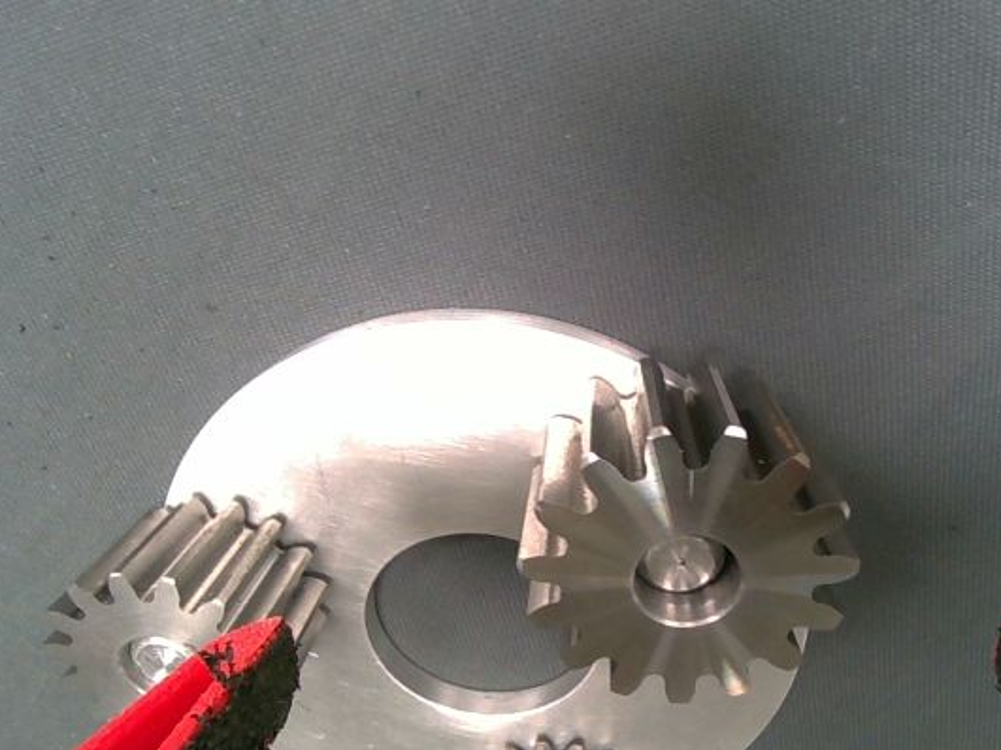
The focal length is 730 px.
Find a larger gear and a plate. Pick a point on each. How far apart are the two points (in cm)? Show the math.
Larger gear: pixel (689, 556), depth ~ 11.3 cm
Plate: pixel (389, 413), depth ~ 13.2 cm
Gap across the image ~ 5.7 cm
Depth gap = 13.2 - 11.3 = 1.9 cm
Total distance = sqrt(gap across the image**2 + depth gap**2) = sqrt(5.7**2 + 1.9**2) = 6.0 cm
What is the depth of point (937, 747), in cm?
17.8
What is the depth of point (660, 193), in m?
0.120
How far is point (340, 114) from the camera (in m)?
0.115
